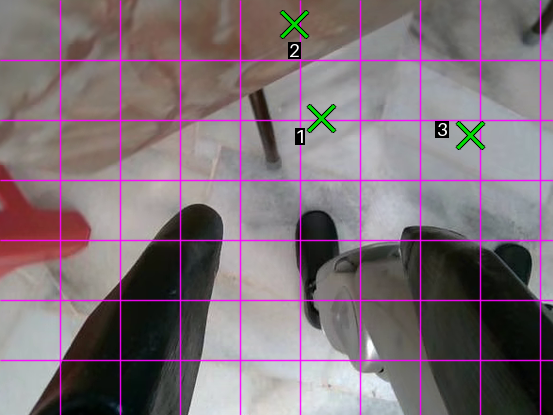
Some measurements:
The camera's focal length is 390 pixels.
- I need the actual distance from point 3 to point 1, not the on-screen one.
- 0.250m
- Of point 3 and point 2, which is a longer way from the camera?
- point 3
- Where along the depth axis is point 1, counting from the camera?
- 0.631m
